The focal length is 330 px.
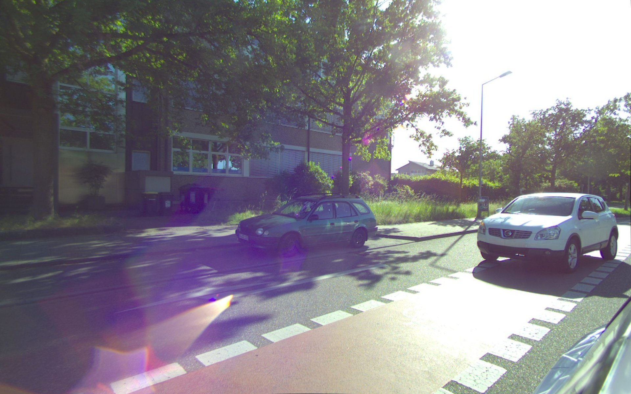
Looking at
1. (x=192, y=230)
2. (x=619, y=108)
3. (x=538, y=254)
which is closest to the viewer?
(x=538, y=254)

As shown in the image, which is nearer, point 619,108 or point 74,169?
point 74,169

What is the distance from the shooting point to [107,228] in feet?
30.2

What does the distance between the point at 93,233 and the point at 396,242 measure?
28.5ft

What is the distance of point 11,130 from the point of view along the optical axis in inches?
587

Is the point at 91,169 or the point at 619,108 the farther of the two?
the point at 619,108

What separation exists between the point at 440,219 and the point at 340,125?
705 centimetres

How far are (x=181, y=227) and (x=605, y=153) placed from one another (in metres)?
37.3

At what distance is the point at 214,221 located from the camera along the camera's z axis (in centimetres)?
1236

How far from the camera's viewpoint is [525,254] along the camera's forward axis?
21.5ft

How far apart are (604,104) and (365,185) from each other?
26094 millimetres

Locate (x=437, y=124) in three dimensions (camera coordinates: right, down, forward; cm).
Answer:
(744, -389, 1919)

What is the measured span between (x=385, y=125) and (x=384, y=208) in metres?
4.68

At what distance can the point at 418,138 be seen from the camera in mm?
19016

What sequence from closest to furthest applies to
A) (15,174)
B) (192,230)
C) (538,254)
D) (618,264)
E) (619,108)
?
(538,254)
(618,264)
(192,230)
(15,174)
(619,108)

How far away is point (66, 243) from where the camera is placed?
7.75 m

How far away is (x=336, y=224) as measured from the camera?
865 centimetres

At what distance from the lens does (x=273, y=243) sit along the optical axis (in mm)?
7448

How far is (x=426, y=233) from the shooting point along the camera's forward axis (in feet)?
38.1

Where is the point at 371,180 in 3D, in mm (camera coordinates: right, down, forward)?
(4624, -986, 25083)

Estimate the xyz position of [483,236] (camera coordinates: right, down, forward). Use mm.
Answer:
(3946, 957, 7469)

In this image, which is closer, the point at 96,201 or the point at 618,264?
the point at 618,264

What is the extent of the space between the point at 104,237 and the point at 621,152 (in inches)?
1488
